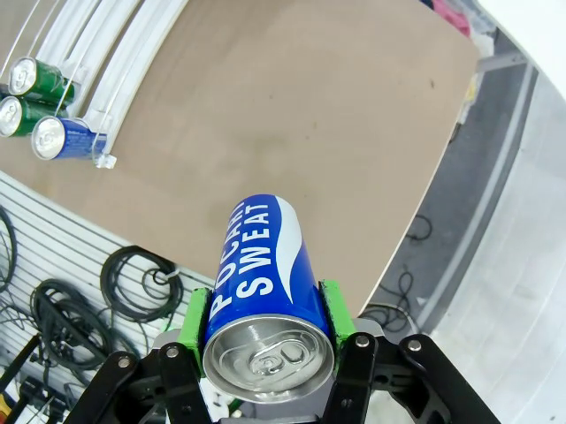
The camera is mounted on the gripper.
The distance from the camera to pixel (508, 367) is 1009mm.
The distance from the camera to pixel (57, 171) is 429mm.
The distance from the camera to pixel (263, 247) is 144mm.
The distance from the camera to pixel (415, 233) is 1502mm.
The distance from the camera to pixel (426, 321) is 1606mm.
